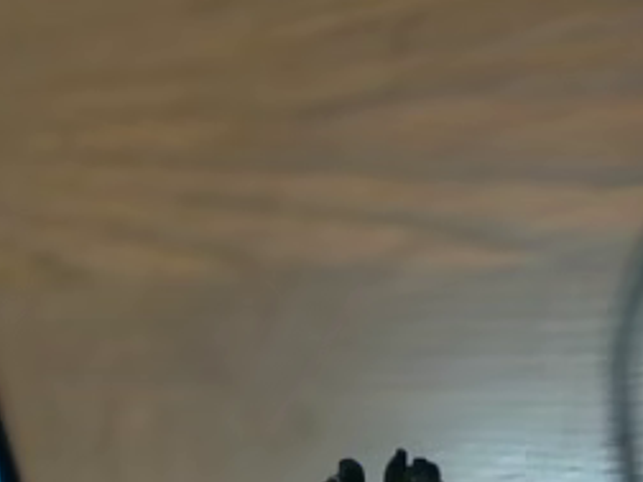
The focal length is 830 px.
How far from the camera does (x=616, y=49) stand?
0.729 feet

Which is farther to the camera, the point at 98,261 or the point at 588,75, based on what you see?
the point at 98,261

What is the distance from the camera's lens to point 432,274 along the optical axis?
254 mm

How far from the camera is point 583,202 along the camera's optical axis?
0.23 meters

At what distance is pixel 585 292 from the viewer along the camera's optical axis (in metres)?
0.23

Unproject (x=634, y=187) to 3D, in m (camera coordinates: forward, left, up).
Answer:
(0.223, -0.086, 0.015)

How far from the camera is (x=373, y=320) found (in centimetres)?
26.5

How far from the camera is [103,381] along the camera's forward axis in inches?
12.80

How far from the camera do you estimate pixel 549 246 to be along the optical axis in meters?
0.24

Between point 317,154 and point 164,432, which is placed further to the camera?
point 164,432

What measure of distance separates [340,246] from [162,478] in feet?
0.39

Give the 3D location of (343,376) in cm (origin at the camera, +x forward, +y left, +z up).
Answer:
(27.3, -0.7, -4.4)

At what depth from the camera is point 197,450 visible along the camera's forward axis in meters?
0.30

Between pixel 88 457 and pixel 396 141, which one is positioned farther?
pixel 88 457

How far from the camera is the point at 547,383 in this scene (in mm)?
239

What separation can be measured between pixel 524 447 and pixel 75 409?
0.598 feet

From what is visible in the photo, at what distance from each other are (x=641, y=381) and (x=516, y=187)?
6.5 centimetres

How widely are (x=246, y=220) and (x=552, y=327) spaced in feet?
0.36

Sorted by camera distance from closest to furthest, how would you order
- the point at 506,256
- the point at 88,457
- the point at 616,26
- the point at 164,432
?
the point at 616,26, the point at 506,256, the point at 164,432, the point at 88,457

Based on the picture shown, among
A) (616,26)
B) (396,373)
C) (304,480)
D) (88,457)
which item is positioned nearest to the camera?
(616,26)

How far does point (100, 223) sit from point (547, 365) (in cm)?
17.5

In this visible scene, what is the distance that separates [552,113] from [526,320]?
6.0 cm

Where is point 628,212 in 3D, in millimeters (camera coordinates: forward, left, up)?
(224, -85, 8)
